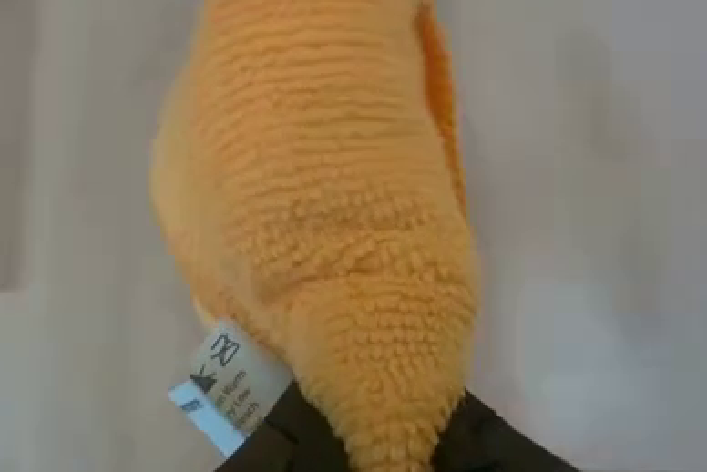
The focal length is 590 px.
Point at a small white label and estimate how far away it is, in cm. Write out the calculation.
Location: (237, 383)
Edges: (197, 424), (260, 348)
Span in pixels = √((260 - 197)² + (424 - 348)²) = 99 px
Physical span ≈ 1.8 cm
Distance from the camera = focal length × physical span / span in pixels = 590 × 1.8 / 99 = 10.7 cm
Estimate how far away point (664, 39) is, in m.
0.199
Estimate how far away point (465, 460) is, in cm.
6.4
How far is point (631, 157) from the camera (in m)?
0.191
